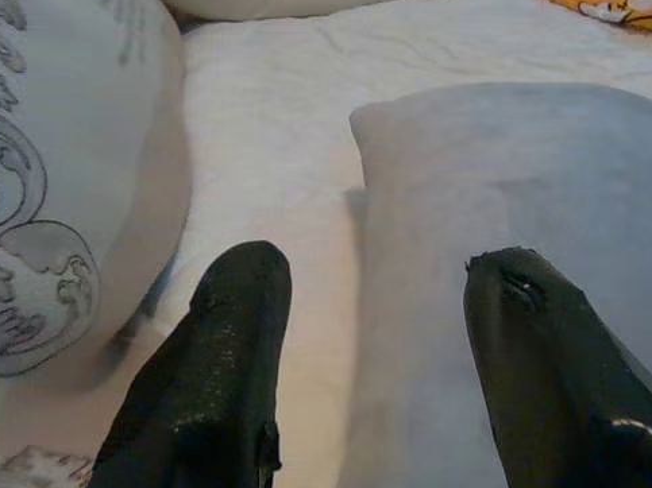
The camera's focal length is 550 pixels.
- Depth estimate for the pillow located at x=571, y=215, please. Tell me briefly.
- Its depth is about 24.9 centimeters.
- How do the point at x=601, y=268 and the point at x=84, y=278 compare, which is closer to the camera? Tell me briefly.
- Pretty sure it's the point at x=601, y=268.
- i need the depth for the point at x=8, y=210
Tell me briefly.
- 27.9 centimeters from the camera.
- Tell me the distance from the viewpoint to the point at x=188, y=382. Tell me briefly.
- The depth is 6.5 centimeters.
